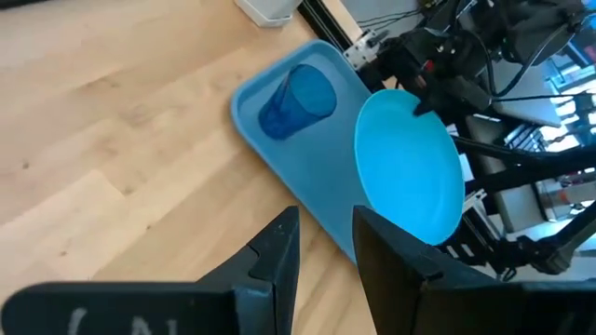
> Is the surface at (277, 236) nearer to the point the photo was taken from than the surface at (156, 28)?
Yes
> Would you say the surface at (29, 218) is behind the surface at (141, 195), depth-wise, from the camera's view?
No
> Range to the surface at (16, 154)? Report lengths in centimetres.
31.1 cm
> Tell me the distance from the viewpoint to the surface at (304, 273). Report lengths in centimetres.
46.8 cm
